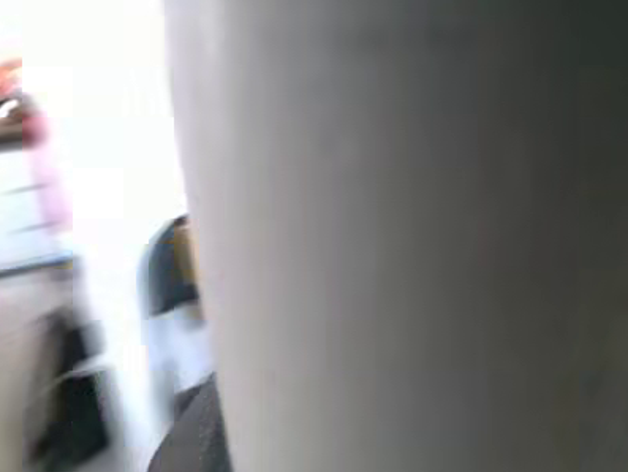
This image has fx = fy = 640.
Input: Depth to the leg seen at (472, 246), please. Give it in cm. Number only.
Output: 5.1
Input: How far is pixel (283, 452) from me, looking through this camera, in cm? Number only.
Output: 6.5
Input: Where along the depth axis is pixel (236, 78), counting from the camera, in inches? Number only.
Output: 2.3
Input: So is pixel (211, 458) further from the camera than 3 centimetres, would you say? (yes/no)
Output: Yes
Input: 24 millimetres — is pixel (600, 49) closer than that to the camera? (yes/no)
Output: No
